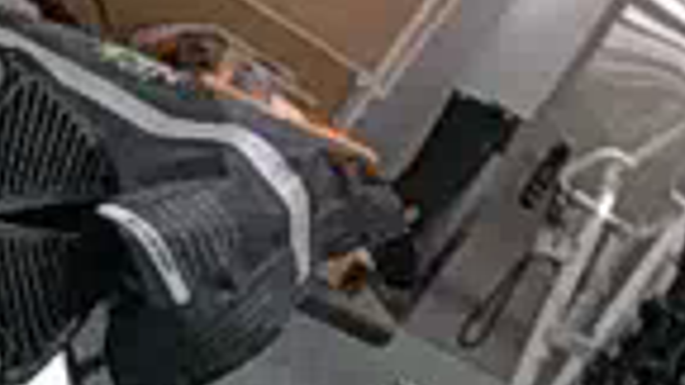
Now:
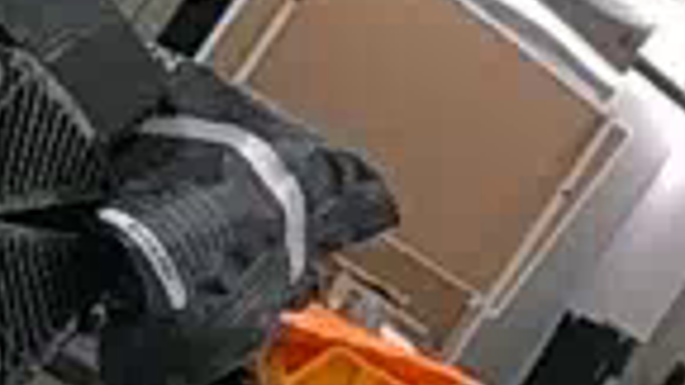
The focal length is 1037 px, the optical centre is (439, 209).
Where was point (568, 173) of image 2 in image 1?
out of view
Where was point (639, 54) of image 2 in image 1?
out of view
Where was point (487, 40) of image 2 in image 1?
out of view
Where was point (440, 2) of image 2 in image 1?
out of view
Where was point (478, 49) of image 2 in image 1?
out of view
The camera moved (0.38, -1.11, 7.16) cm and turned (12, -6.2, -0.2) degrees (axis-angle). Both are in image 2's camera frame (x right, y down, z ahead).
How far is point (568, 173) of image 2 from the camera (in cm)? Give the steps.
Same point in image 1: out of view, so can't triangulate
Estimated depth: about 397.9 cm
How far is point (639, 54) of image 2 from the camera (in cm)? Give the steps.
Same point in image 1: out of view, so can't triangulate
Estimated depth: about 473.9 cm
